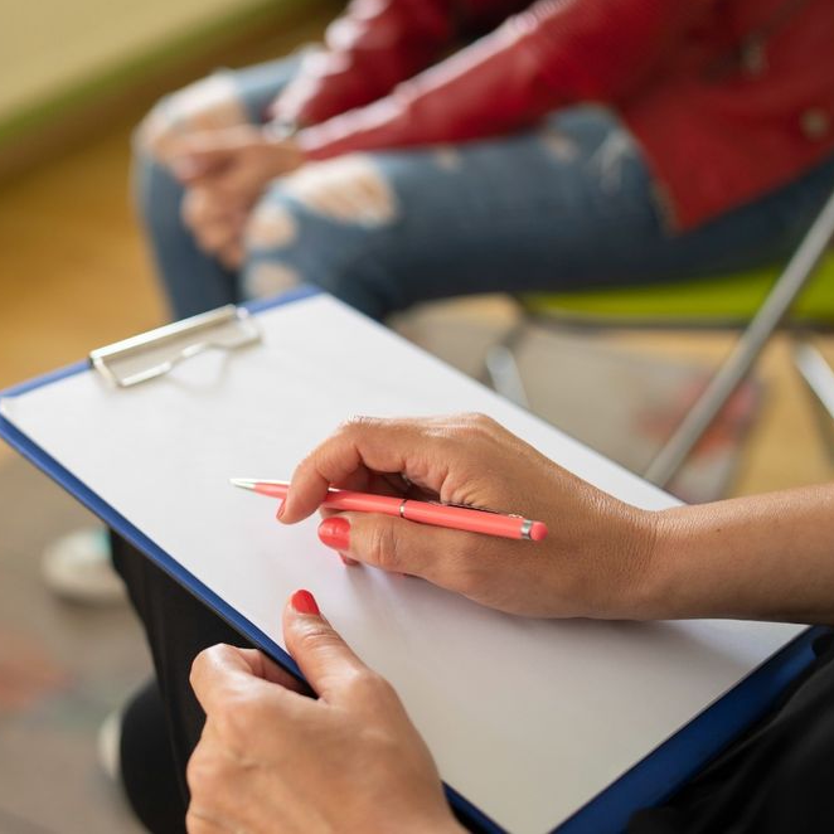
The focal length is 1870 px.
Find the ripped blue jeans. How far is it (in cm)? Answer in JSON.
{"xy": [466, 216], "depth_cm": 139.2}
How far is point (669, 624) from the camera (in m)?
0.951
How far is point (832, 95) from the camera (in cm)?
140.8
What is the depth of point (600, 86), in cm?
139.9
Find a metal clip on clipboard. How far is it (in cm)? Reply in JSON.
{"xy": [175, 345], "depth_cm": 109.5}
